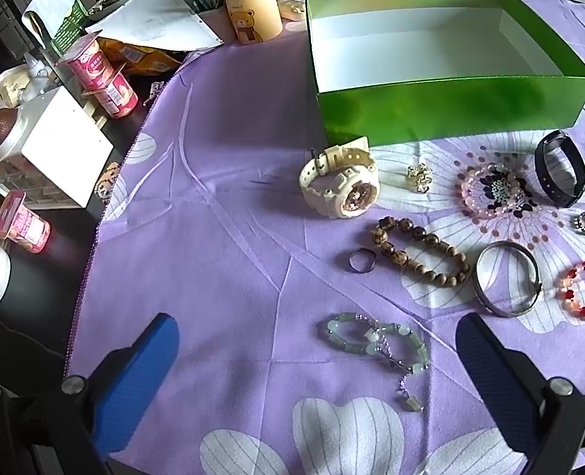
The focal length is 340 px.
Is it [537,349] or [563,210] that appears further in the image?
[563,210]

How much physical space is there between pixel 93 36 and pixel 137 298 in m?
0.33

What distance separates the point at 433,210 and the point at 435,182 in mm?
28

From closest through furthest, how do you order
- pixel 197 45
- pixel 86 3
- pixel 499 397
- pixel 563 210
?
pixel 499 397 → pixel 563 210 → pixel 197 45 → pixel 86 3

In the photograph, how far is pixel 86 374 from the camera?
25.4cm

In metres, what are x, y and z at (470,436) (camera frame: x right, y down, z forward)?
(0.115, 0.136, 0.172)

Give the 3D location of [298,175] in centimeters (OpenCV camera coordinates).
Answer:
(0.5, -5.6, 29.7)

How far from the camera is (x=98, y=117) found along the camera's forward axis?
42.6cm

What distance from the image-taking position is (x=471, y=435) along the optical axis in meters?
0.17

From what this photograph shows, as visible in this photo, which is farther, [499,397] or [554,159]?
[554,159]

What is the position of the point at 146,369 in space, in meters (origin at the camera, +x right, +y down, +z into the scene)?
(-0.044, 0.040, 0.089)

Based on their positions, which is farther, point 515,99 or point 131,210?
point 131,210

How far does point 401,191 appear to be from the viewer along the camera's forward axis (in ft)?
0.88

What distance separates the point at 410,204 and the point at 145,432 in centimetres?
28.9

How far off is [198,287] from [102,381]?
199 mm

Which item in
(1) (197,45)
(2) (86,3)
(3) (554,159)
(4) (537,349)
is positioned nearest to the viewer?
(4) (537,349)

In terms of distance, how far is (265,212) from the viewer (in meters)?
0.29

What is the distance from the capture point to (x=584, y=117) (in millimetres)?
255

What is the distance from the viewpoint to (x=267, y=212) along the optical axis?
286 mm

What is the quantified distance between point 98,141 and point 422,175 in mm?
378

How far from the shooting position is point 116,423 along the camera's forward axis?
0.226 feet

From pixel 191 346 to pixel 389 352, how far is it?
150mm

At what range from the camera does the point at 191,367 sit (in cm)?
24.1
